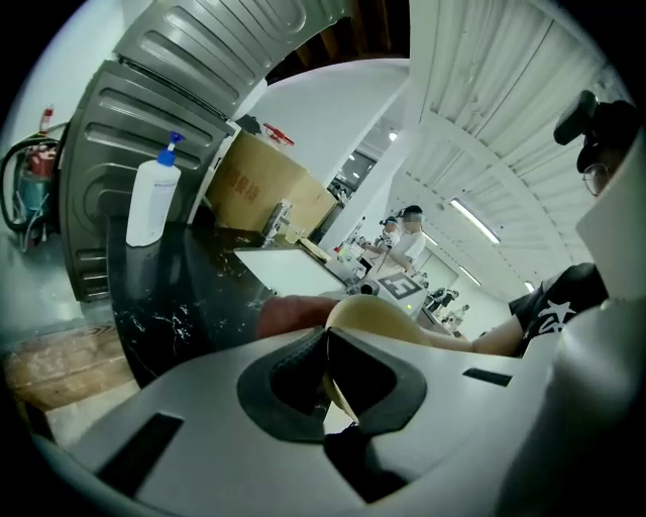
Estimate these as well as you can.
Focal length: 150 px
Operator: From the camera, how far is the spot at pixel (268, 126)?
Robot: 69.7 cm
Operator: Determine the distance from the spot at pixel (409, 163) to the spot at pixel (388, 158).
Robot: 150.2 cm
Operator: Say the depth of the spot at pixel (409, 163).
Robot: 271.2 cm
